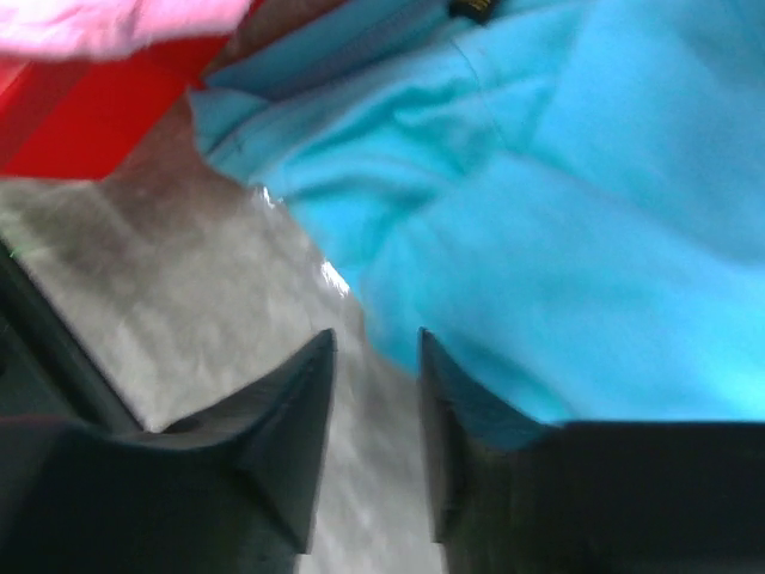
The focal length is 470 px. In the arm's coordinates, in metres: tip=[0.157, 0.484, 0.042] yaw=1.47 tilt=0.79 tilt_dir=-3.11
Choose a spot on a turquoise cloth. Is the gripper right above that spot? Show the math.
Turquoise cloth: pixel (532, 185)
Spot straight below the gripper: (379, 338)
Error right in the picture ≈ 0.047 m
Error up in the picture ≈ 0.048 m
Picture right, in the arm's axes = (cos(yaw), sin(yaw)) = (cos(1.47), sin(1.47)) = (0.101, 0.995)
Picture up, in the arm's axes = (-sin(yaw), cos(yaw)) = (-0.995, 0.101)
Move = error right * picture right + error up * picture up = 0.047 * (0.101, 0.995) + 0.048 * (-0.995, 0.101) = (-0.043, 0.052) m
Goal = tip + move = (0.157, 0.484) + (-0.043, 0.052) = (0.114, 0.536) m
Length of the move = sqrt((-0.043)^2 + 0.052^2) = 0.067 m
Lined up (within 0.02 m)? 0.067 >= 0.02, so no
